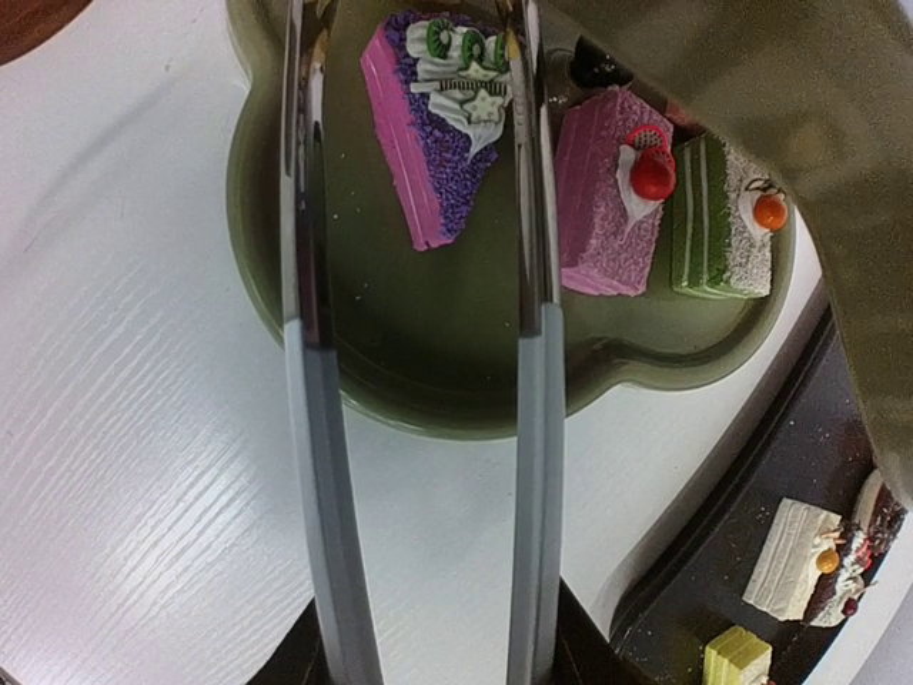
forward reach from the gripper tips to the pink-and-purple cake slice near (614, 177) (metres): 0.088
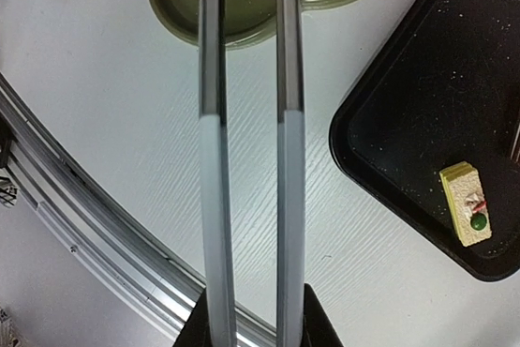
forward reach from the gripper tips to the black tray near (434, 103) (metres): 0.172
